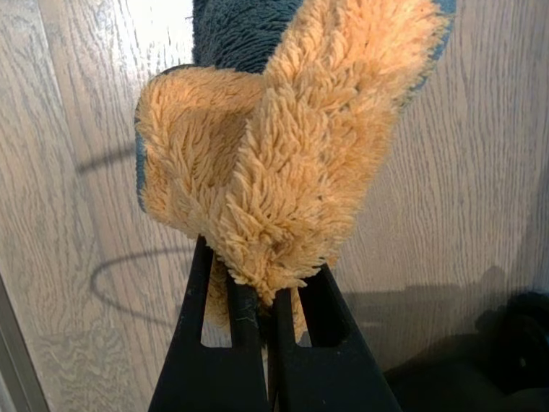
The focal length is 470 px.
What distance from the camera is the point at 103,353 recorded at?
537 millimetres

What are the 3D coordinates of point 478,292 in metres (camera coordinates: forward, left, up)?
(0.562, -0.227, -0.098)

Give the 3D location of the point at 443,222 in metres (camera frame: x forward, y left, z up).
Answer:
(0.524, -0.175, -0.019)

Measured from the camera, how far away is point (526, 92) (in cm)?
48.0

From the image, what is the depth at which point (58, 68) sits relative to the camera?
41.7cm

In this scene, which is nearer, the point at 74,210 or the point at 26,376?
the point at 74,210

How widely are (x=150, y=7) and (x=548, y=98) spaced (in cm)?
37.8

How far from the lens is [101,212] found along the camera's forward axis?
0.473m

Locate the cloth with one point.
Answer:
(282,147)

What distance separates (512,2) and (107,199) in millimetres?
409

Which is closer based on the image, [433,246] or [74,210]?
[74,210]

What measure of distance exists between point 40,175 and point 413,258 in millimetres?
403

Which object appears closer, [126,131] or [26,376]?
[126,131]

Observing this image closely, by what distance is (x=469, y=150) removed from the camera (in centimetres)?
49.7

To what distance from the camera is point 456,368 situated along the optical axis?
0.533 meters

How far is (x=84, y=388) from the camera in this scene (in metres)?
0.553

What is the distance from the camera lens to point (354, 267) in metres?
0.532

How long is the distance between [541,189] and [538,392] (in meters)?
0.217
